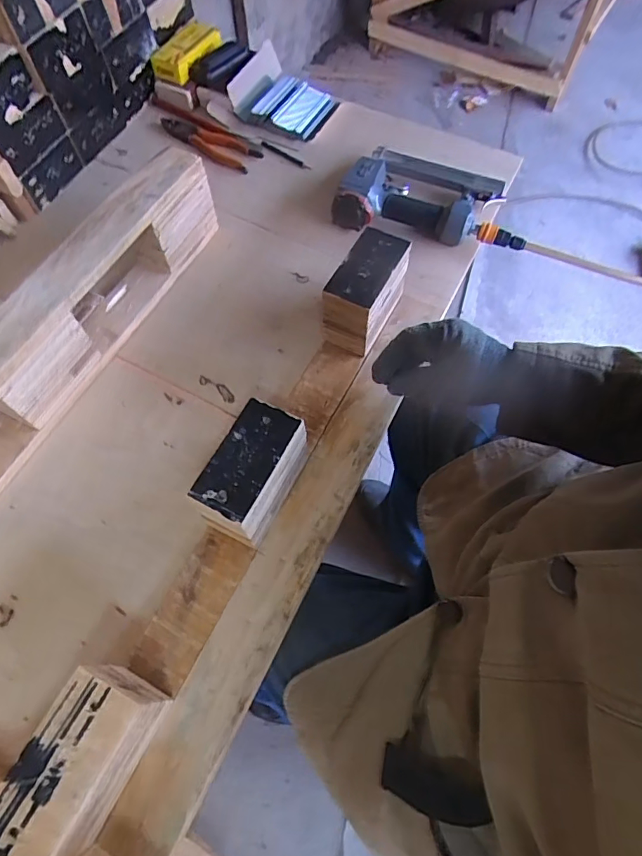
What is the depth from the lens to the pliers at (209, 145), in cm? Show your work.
Opposite edges: (160, 121), (246, 168)
Physical size across the line of sight: about 15.9 cm
Apparent size = sqrt((246 - 160)^2 + (168 - 121)^2) = 98 px
Focal length: about 480 px
Depth = focal length * physical size / apparent size = 480 * 15.9 / 98 = 77.9 cm
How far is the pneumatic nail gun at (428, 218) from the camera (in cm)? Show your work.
Opposite edges: (337, 188), (482, 228)
Physical size across the line of sight: about 22.3 cm
Apparent size = sqrt((482 - 337)^2 + (228 - 188)^2) = 150 px
Depth = focal length * physical size / apparent size = 480 * 22.3 / 150 = 71.4 cm
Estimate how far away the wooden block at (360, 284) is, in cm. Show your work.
Opposite edges: (398, 236), (333, 345)
Physical size across the line of sight: about 15.8 cm
Apparent size = sqrt((398 - 333)^2 + (345 - 236)^2) = 127 px
Depth = focal length * physical size / apparent size = 480 * 15.8 / 127 = 59.7 cm
